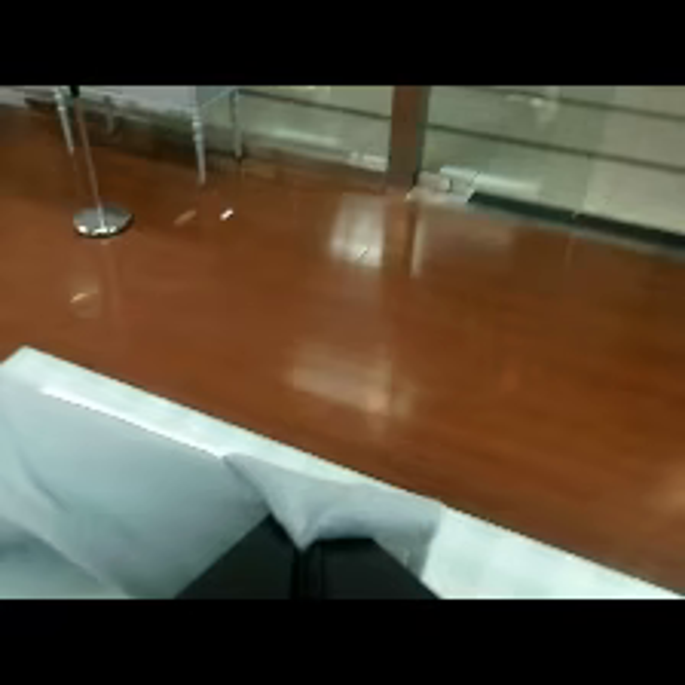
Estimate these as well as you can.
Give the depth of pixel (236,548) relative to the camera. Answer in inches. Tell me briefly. Looks like 6 inches.
